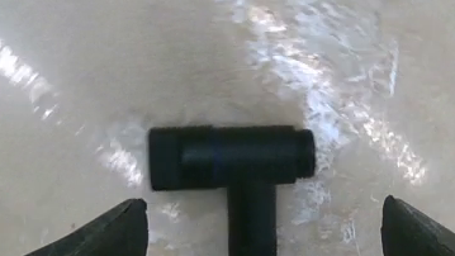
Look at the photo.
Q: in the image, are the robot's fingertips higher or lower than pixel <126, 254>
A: Higher.
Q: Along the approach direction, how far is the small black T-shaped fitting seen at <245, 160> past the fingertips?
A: 3.7 centimeters.
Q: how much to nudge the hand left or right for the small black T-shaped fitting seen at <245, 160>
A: 0.7 centimeters to the left.
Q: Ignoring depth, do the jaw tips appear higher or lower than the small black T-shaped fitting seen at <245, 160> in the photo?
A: Lower.
